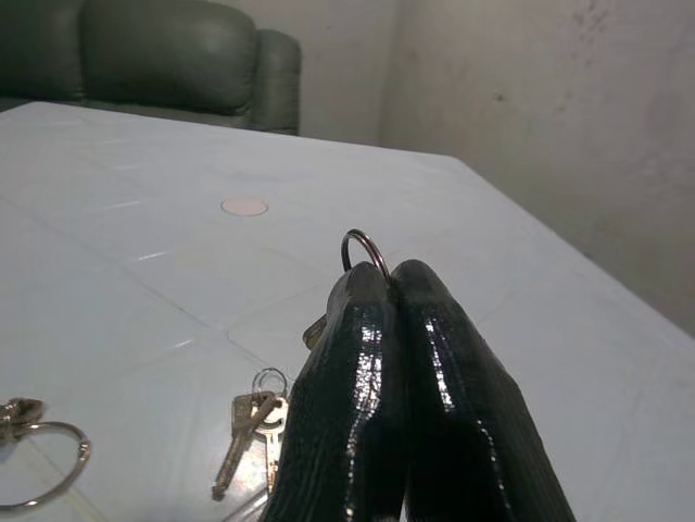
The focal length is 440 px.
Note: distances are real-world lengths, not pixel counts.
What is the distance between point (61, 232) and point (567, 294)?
447mm

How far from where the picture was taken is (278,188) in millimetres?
547

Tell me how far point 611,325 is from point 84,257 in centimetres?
42.6

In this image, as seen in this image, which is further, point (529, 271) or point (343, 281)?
point (529, 271)

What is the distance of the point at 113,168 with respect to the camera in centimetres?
53.1

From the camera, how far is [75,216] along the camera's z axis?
0.398 meters

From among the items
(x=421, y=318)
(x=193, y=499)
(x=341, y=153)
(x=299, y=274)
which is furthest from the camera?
(x=341, y=153)

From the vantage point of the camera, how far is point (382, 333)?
6.9 cm

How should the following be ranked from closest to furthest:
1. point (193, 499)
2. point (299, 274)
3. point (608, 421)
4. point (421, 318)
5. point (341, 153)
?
point (421, 318)
point (193, 499)
point (608, 421)
point (299, 274)
point (341, 153)

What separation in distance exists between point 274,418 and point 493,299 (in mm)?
223

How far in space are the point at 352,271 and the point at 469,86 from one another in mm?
969

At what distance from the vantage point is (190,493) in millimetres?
187

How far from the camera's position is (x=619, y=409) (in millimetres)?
268

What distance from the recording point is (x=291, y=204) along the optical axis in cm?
50.0

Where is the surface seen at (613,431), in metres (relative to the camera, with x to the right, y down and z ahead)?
(0.153, 0.101, 0.251)

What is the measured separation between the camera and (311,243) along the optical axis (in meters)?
0.419

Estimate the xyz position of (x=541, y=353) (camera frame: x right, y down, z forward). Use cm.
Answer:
(13.8, 7.0, 31.1)

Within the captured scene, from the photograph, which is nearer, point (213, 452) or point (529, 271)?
point (213, 452)

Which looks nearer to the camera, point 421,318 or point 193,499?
point 421,318

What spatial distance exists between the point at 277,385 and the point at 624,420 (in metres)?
0.207

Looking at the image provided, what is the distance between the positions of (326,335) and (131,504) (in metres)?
0.166

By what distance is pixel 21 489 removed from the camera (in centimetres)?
18.2

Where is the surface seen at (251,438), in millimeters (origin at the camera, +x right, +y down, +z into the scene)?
(-46, 89, 213)
